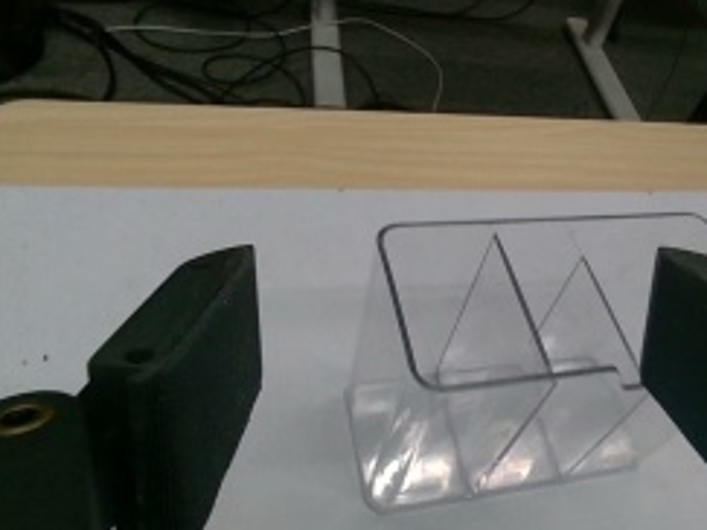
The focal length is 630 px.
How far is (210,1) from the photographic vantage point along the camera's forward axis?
1605 millimetres

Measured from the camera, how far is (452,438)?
0.200 meters

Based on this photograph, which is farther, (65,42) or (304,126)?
(65,42)

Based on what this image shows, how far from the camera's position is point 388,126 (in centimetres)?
43.0

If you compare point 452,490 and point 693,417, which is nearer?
point 693,417

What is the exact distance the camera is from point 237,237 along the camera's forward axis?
328 mm

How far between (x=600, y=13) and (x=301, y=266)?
5.276 ft

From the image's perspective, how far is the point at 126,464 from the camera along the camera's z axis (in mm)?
74

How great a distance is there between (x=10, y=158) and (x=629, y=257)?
332 mm

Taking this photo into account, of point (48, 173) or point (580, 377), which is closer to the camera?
point (580, 377)

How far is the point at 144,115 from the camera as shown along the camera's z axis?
40.8 cm

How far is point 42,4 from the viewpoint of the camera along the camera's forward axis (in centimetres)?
139.8

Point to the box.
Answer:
(510, 365)

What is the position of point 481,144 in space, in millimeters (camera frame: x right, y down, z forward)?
(89, -83, 431)

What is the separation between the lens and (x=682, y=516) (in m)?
0.254

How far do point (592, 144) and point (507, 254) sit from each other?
262 millimetres

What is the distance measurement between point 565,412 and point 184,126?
30.2 cm

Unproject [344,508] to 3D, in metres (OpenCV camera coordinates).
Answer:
(-0.003, 0.095, 0.245)
